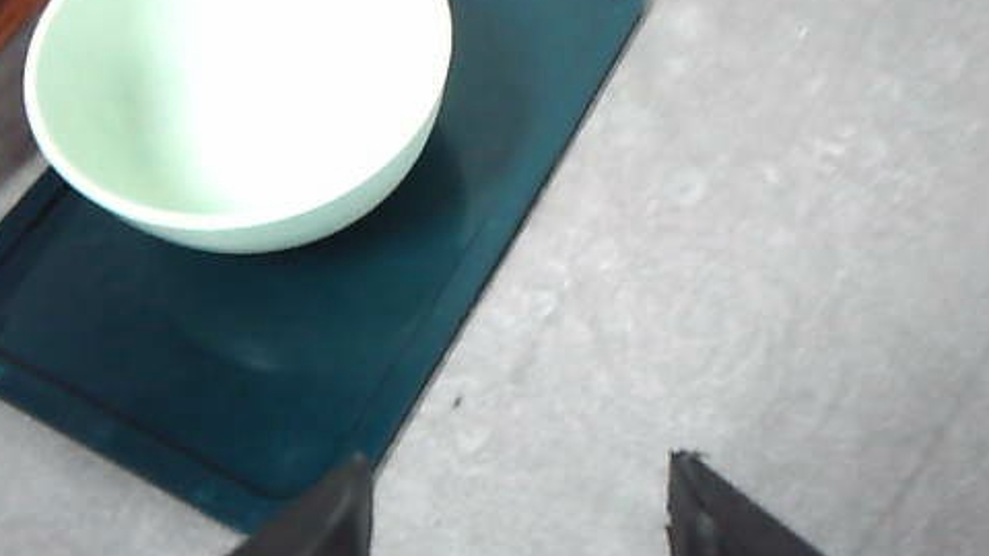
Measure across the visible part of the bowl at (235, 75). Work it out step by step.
Physical span ≈ 12.9 cm
Edges: (25, 71), (446, 71)
Span in the image = 446 − 25 = 421 px
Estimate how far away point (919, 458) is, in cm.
30.3
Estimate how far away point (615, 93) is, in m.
0.37
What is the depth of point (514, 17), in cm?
38.1
